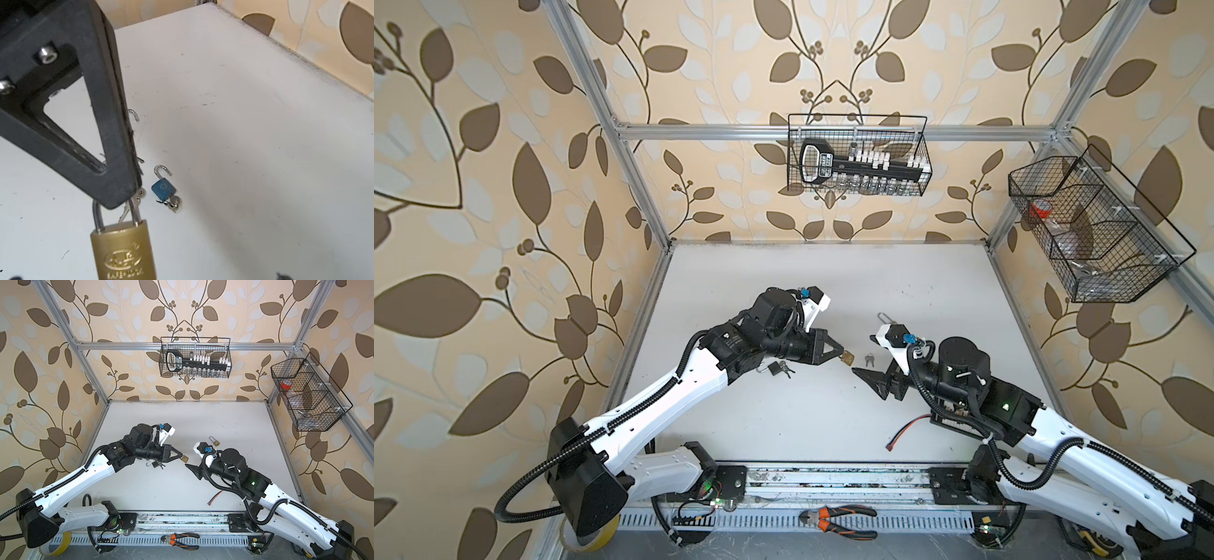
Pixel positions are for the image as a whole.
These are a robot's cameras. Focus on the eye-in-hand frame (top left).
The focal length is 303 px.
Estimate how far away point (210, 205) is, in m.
0.405
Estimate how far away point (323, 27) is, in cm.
63.0
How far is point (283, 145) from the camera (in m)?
0.483
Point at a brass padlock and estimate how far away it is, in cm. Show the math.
Location: (123, 259)
Edge pixels: (93, 249), (149, 239)
Size in pixels = √((149 - 93)² + (249 - 239)²) = 57 px
True size ≈ 2.4 cm
Depth = focal length × true size / size in pixels = 303 × 2.4 / 57 = 12.8 cm
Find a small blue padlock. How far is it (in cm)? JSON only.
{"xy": [163, 188], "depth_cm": 40.9}
